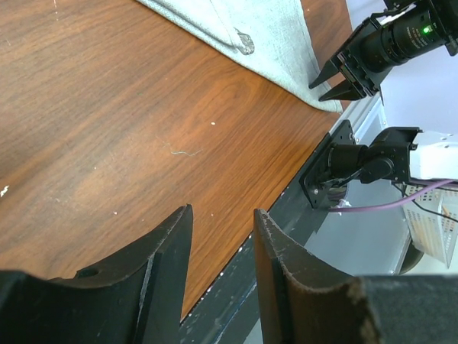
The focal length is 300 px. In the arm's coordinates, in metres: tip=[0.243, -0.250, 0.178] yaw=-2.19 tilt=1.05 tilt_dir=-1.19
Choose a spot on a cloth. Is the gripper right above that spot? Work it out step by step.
Cloth: at (249, 18)
Going straight down, the gripper lands at: (100, 186)
Offset right in the picture ≈ 0.192 m
Offset up in the picture ≈ 0.212 m
Picture right, in the arm's axes = (cos(yaw), sin(yaw)) = (cos(-2.19), sin(-2.19)) = (-0.580, -0.814)
Picture up, in the arm's axes = (-sin(yaw), cos(yaw)) = (0.814, -0.580)
Move = offset right × picture right + offset up × picture up = 0.192 × (-0.580, -0.814) + 0.212 × (0.814, -0.580) = (0.061, -0.279) m
Goal = tip + move = (0.243, -0.250) + (0.061, -0.279) = (0.304, -0.529) m
Distance to move = √(0.061² + (-0.279)²) = 0.286 m
Lined up (within 0.02 m)? 0.286 ≥ 0.02, so no
